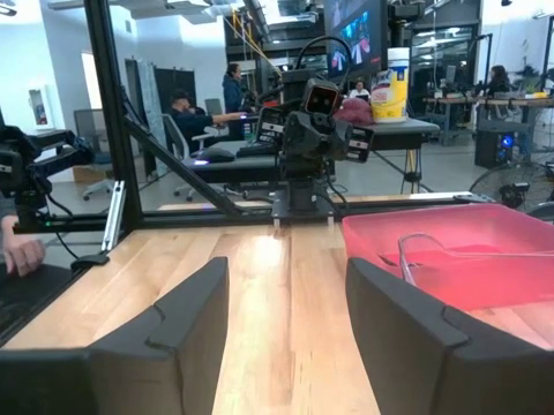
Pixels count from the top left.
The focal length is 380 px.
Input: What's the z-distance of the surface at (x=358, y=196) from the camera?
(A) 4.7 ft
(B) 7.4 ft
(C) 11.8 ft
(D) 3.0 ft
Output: D
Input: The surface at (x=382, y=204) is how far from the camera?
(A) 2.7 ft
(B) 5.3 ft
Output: A
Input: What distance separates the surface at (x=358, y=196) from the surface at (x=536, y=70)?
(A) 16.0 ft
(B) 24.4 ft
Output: A
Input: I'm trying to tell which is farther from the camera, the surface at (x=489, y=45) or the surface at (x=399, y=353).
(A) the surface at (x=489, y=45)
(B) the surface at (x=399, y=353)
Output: A
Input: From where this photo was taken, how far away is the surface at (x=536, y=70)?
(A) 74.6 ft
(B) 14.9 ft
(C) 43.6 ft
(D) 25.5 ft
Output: B
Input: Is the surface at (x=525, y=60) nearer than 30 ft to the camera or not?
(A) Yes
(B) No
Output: A
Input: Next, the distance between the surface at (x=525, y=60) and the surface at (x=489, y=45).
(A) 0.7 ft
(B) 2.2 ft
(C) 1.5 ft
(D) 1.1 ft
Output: C
